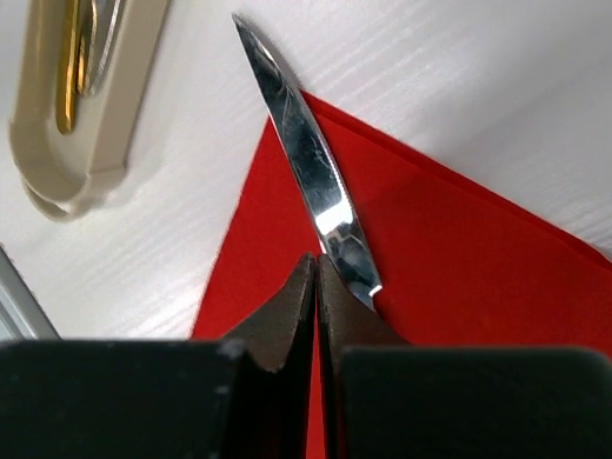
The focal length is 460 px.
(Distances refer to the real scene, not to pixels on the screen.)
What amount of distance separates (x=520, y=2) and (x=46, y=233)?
237 mm

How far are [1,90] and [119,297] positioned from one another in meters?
0.12

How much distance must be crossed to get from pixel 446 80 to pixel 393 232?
55mm

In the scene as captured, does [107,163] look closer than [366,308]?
No

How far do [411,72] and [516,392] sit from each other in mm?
132

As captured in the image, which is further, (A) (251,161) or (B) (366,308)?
(A) (251,161)

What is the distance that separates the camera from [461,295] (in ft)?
0.53

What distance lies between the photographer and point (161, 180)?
0.660ft

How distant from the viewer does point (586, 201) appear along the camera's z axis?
0.453 feet

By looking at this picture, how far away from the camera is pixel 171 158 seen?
0.641 feet

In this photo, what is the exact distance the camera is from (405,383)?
0.03m

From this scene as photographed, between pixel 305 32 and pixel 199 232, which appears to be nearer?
pixel 305 32

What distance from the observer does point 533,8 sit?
128 millimetres

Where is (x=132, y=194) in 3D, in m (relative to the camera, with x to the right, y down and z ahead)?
(-0.078, -0.016, 0.210)

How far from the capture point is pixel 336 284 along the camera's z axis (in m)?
0.12

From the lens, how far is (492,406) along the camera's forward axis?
3.1 cm

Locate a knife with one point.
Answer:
[311, 170]

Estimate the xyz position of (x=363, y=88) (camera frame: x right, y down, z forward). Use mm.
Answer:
(19, -48, 155)
